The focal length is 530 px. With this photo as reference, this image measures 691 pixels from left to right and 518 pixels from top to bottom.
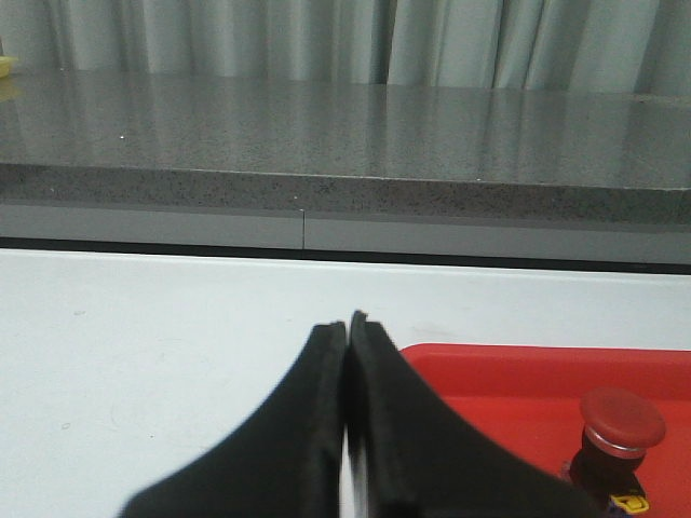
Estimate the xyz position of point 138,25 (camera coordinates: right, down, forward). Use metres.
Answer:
(-0.412, -0.417, 1.060)

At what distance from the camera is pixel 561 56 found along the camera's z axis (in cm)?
106.3

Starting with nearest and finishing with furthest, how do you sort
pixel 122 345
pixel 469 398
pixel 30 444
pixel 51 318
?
pixel 30 444 → pixel 469 398 → pixel 122 345 → pixel 51 318

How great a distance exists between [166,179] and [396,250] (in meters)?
0.251

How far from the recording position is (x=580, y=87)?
109.9 centimetres

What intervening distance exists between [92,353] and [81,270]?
0.147 m

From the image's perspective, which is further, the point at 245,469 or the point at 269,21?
the point at 269,21

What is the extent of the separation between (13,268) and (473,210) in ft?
1.535

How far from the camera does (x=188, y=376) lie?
398mm

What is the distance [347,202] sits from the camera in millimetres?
543

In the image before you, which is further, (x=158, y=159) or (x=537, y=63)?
(x=537, y=63)

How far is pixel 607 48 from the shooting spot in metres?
1.056

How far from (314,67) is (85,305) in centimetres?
72.9

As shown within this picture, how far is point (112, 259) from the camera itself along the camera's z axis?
0.559 m

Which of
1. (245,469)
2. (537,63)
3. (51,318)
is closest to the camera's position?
(245,469)

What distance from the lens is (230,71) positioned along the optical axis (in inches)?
41.96

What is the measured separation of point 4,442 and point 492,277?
436mm

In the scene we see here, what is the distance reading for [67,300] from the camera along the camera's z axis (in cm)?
48.4

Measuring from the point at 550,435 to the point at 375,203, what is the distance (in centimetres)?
27.2

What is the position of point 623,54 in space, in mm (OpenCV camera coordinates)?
(544, -354, 1048)

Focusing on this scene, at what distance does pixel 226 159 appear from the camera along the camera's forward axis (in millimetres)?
569

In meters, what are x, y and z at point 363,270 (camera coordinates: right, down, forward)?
(0.018, 0.037, 0.558)

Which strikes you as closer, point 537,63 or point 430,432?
point 430,432
